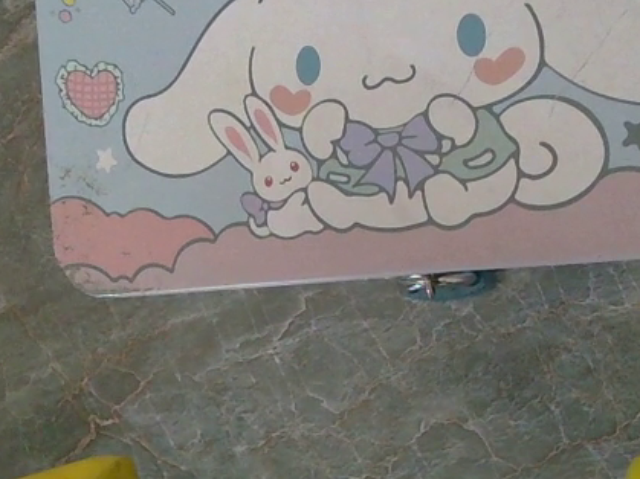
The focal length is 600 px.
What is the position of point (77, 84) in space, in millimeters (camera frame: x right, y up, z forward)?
(-58, 38, 152)

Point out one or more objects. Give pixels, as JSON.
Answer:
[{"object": "padlock", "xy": [451, 286]}]

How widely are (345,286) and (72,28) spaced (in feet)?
0.36

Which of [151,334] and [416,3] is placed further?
[151,334]

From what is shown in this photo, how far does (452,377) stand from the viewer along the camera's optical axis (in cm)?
18.8

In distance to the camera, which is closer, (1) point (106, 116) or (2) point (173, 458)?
(1) point (106, 116)

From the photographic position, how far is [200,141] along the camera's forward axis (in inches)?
5.46

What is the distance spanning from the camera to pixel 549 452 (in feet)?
0.58

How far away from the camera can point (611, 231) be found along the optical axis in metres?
0.10

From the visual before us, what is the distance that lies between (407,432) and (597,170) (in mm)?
120

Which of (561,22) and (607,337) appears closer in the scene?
(561,22)

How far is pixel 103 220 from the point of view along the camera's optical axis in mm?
149

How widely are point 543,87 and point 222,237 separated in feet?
0.24

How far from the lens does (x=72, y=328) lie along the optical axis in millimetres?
250

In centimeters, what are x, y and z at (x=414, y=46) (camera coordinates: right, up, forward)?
(1.9, 3.9, 12.0)

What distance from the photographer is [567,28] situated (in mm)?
108

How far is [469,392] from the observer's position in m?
0.19

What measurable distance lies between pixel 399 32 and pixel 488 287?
93mm
